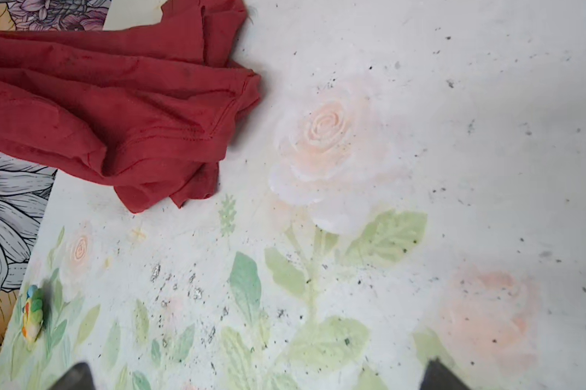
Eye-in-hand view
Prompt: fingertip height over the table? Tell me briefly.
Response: The drop is 5.5 inches.

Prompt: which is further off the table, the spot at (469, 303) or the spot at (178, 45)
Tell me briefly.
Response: It's the spot at (178, 45).

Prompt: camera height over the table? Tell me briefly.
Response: It's 8.6 inches up.

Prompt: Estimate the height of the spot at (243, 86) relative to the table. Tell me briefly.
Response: It's 0.7 inches up.

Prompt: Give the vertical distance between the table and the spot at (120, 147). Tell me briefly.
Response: Its height is 2.7 inches.

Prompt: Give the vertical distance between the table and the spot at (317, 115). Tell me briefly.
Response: It's 0.0 inches up.

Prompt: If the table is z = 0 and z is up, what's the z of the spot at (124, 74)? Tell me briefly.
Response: Its height is 3.1 inches.

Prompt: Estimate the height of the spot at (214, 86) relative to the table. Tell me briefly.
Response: It's 1.0 inches up.

